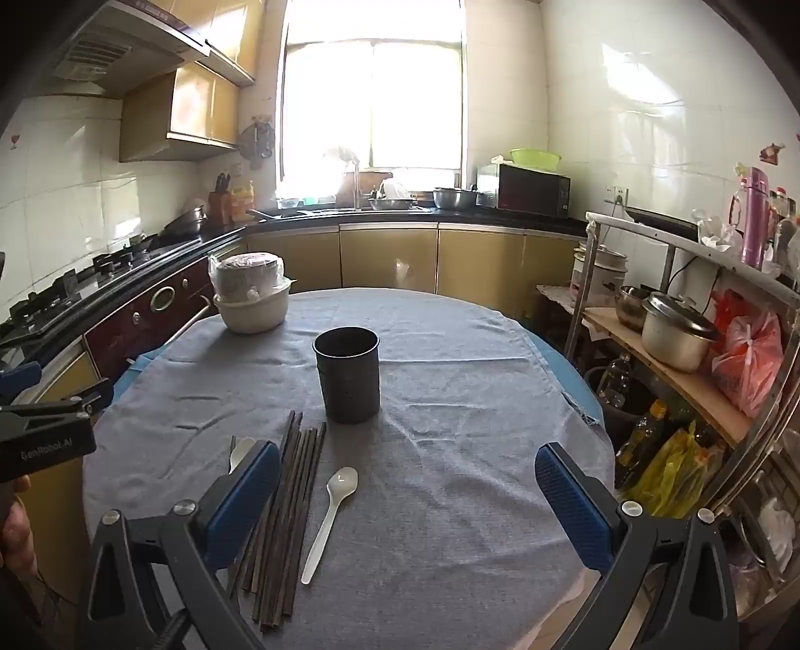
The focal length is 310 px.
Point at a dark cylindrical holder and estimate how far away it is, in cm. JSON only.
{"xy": [362, 382], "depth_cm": 36.5}
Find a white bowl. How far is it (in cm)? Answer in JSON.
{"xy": [254, 317], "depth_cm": 57.8}
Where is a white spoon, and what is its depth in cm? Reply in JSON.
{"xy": [343, 484], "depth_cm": 30.3}
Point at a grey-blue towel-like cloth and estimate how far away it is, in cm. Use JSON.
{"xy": [448, 549], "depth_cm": 23.9}
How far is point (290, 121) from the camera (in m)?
1.404
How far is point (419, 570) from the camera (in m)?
0.222
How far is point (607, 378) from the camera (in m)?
0.819
